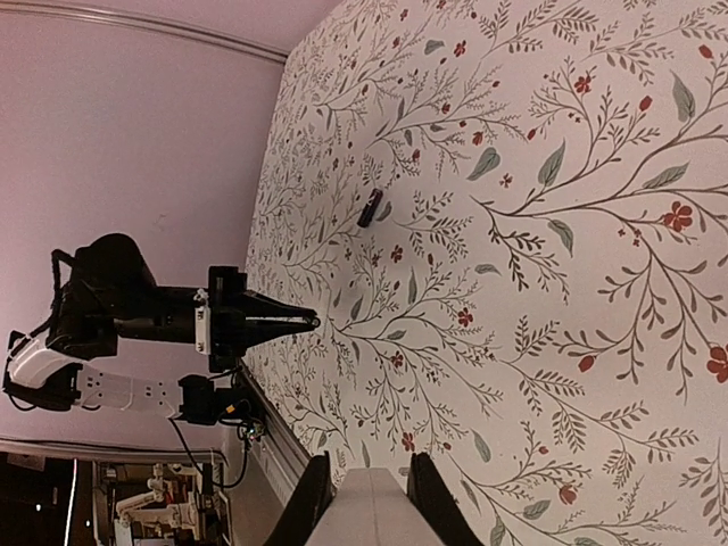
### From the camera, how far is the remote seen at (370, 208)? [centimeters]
39.7

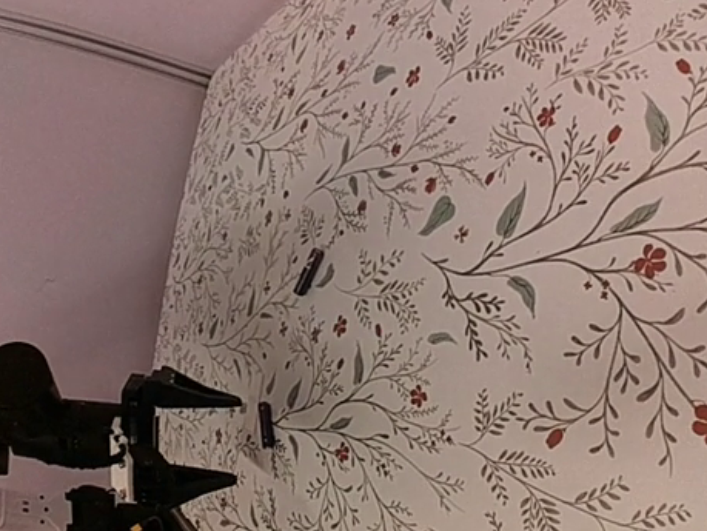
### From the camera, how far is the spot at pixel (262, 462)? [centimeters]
46.2

